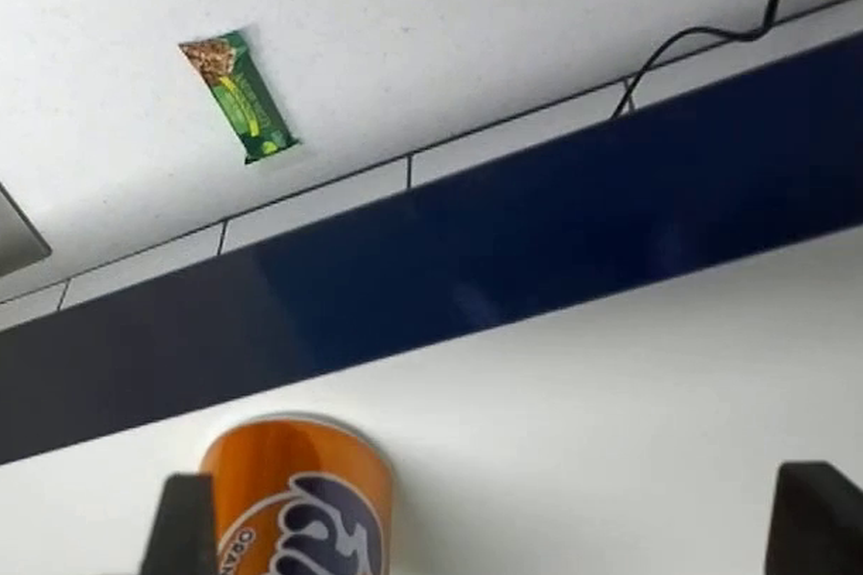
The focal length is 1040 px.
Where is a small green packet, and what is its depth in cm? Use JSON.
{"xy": [223, 61], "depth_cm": 90.6}
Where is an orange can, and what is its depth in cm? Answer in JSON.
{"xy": [298, 475], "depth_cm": 27.1}
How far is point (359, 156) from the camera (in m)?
0.965
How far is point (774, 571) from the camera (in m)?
0.160
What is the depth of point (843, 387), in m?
0.261
